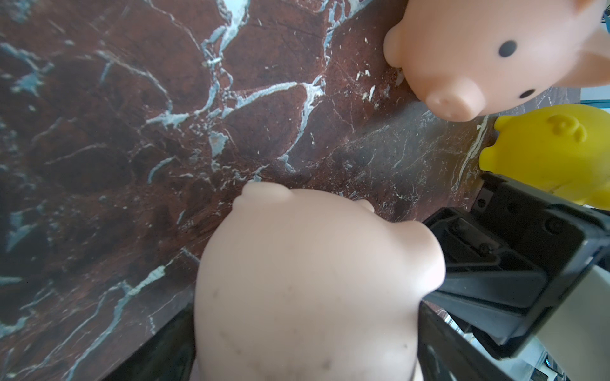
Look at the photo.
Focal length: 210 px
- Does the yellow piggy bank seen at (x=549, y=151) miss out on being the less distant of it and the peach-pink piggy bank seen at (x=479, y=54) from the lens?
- Yes
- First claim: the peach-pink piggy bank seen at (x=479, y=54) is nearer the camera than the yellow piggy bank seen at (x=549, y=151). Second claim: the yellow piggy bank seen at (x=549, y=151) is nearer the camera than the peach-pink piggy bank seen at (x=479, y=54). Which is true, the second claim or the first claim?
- The first claim
